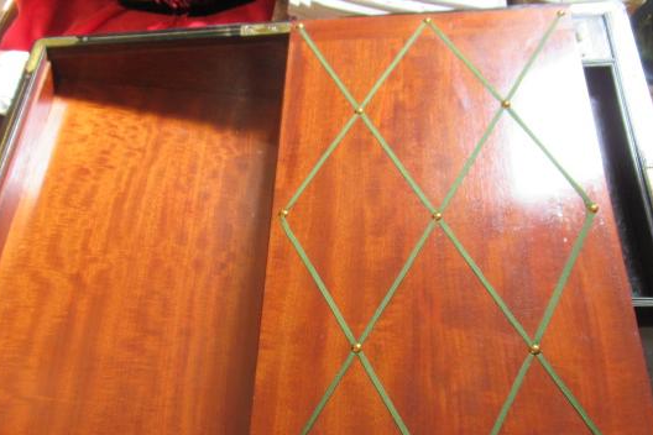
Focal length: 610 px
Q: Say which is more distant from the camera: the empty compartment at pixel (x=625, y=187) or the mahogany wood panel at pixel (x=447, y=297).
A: The empty compartment.
